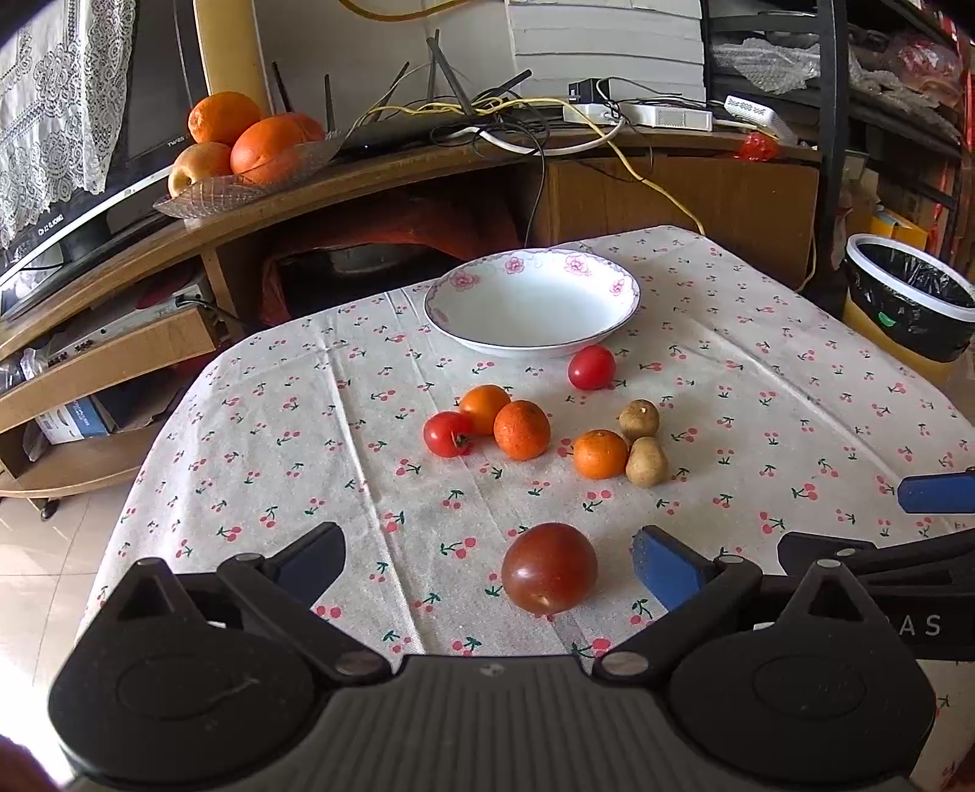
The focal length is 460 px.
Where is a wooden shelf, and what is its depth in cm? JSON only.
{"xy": [426, 164], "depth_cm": 40.4}
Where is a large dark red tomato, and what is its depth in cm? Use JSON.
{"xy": [548, 568], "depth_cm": 17.3}
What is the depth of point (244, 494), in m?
0.259
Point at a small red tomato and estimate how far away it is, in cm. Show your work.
Location: (591, 367)
Opposite edges: (567, 374), (615, 362)
Span in pixels = sqrt((615 - 567)^2 + (374 - 362)^2) = 49 px
Real span: about 3.4 cm
Depth = focal length * real span / span in pixels = 460 * 3.4 / 49 = 31.9 cm
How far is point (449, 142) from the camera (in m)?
0.442
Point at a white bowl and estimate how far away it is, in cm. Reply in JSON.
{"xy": [532, 304], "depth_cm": 39.2}
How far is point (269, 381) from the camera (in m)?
0.356
